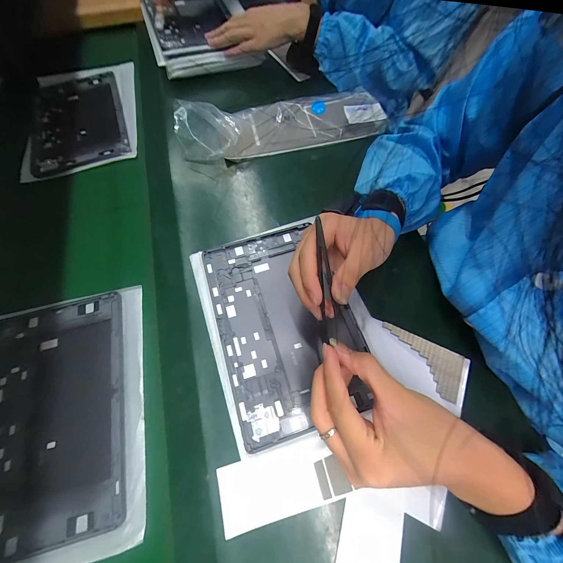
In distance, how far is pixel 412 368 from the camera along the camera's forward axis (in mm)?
300

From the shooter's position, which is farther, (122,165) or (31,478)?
(122,165)

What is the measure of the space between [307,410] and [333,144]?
0.400 m

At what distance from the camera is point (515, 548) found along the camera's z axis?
0.659 feet

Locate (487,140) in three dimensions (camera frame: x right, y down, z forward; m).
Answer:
(0.257, -0.176, 0.315)

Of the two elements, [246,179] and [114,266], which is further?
[246,179]

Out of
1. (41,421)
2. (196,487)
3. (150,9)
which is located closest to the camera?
(196,487)

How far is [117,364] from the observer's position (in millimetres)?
301

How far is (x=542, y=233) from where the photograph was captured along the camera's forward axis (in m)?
0.228

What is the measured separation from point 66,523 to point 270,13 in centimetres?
66.2

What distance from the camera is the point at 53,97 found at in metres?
0.485

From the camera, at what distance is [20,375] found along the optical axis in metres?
0.299

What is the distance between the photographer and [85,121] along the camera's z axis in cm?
46.6

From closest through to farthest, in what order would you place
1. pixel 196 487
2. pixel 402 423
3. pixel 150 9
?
pixel 402 423 → pixel 196 487 → pixel 150 9

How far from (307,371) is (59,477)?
27.6 cm

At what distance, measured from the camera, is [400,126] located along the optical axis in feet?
1.148

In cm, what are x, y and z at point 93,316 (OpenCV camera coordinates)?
(-24.4, 4.5, 32.7)

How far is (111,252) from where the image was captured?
0.368 meters

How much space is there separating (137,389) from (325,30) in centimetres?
54.5

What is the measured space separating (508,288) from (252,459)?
30.5cm

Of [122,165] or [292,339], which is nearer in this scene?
[292,339]

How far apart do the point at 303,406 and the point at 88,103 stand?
0.651 m

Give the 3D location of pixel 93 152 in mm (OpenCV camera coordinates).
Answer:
(-320, -220, 429)
